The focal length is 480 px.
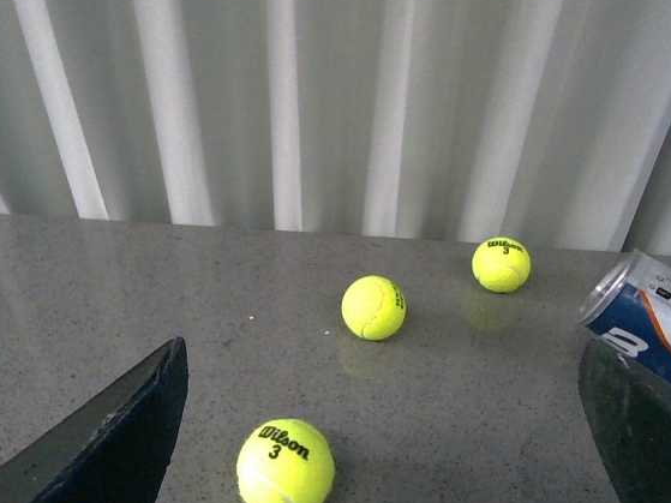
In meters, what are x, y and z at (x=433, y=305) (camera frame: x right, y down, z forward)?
(0.119, 0.065, 0.576)

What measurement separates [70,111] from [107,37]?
106 mm

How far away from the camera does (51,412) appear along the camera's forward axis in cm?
40.9

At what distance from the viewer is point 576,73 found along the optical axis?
596 mm

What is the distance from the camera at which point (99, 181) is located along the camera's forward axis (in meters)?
0.680

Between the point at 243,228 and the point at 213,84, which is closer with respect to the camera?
the point at 213,84

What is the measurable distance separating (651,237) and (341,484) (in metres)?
0.625

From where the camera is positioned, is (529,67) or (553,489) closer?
(553,489)

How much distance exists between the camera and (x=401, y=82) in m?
0.597

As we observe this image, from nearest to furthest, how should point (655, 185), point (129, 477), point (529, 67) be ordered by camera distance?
point (129, 477), point (529, 67), point (655, 185)

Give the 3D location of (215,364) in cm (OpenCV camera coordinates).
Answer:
(-11.8, 11.1, 46.9)

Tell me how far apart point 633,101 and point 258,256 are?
0.521 m

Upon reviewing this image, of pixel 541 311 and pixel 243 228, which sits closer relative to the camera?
pixel 541 311

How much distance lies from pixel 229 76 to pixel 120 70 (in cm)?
14.6

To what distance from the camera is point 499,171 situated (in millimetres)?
653

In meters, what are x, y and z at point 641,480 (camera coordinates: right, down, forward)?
(0.053, 0.040, 0.081)

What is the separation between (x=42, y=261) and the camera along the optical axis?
0.612m

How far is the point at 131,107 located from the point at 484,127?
479 millimetres

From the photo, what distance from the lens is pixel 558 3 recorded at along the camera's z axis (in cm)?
54.1

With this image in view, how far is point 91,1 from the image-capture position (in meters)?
0.577

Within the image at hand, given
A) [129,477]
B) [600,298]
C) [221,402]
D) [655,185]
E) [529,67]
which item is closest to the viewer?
[129,477]

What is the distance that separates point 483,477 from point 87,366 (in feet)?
1.221

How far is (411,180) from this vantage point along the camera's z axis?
26.42 inches
